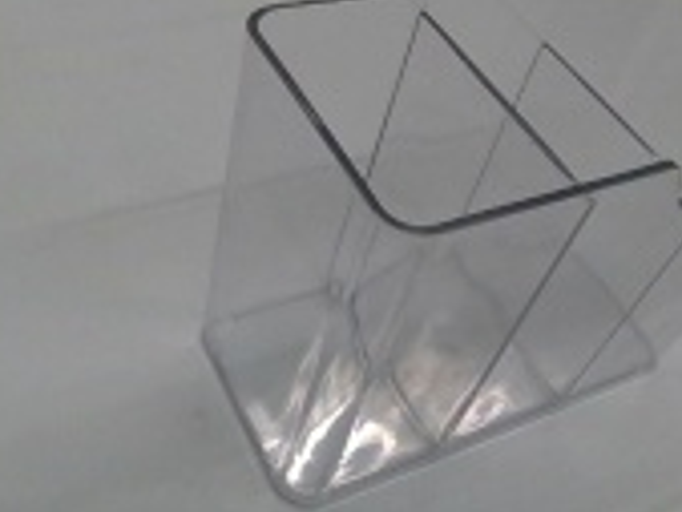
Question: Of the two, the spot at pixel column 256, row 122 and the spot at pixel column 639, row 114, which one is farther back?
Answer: the spot at pixel column 639, row 114

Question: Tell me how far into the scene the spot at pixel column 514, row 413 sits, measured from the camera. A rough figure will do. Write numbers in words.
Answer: twenty-three centimetres

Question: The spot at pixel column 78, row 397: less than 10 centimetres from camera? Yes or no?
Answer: no

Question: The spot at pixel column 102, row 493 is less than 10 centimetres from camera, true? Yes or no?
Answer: no

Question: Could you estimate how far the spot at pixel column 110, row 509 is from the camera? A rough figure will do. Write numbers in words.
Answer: twenty centimetres

